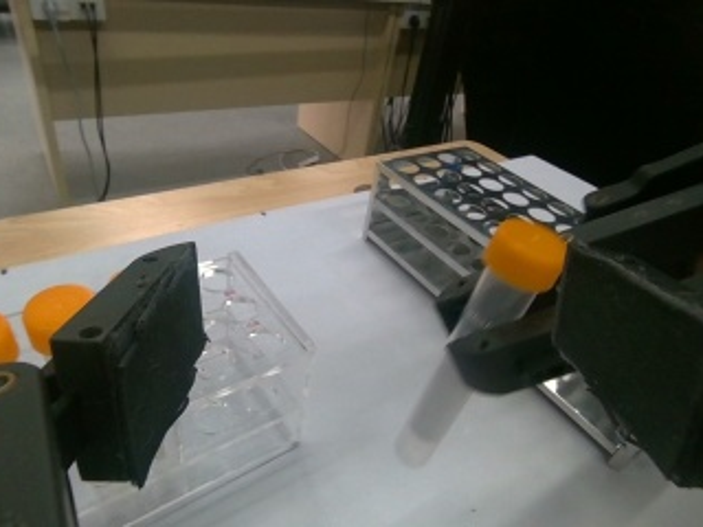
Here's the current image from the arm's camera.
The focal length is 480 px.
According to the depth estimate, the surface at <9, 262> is 13.7 in from the camera.
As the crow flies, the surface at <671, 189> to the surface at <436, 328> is 7.8 in.
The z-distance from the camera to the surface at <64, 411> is 2.5 in.
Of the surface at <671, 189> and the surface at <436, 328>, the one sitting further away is the surface at <436, 328>.
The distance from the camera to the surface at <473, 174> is 14.9 in.
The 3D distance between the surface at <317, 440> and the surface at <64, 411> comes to 8.1 in.
